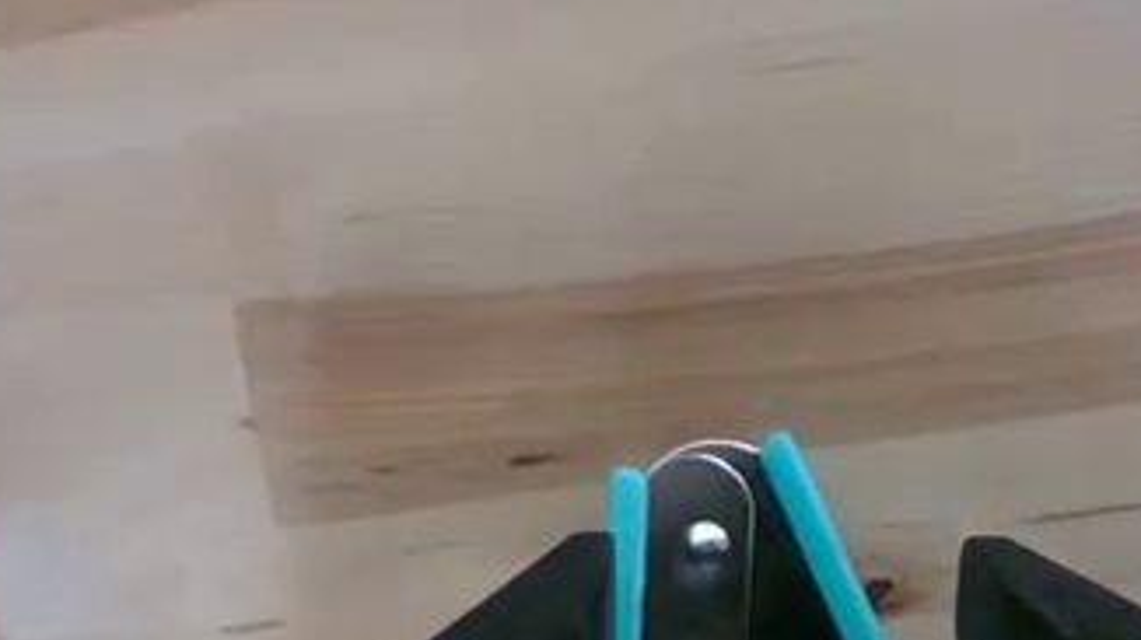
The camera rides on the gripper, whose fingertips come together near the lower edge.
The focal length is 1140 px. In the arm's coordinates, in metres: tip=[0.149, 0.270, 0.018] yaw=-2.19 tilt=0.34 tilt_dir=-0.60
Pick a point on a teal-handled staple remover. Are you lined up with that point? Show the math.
Teal-handled staple remover: at (743, 631)
Where the gripper would land: (785, 593)
Gap right in the image: about -0.004 m
Gap up in the image: about -0.004 m
Image right, in the arm's axes = (cos(yaw), sin(yaw)) = (cos(-2.19), sin(-2.19)) = (-0.580, -0.814)
Image up, in the arm's axes = (-sin(yaw), cos(yaw)) = (0.814, -0.580)
Move = gap right * image right + gap up * image up = -0.004 * (-0.580, -0.814) + (-0.004) * (0.814, -0.580) = (-0.001, 0.006) m
New position = tip + move = (0.149, 0.270) + (-0.001, 0.006) = (0.148, 0.276) m
Distance to move = sqrt((-0.001)^2 + 0.006^2) = 0.006 m
Lined up (within 0.02 m)? 0.006 < 0.02, so yes
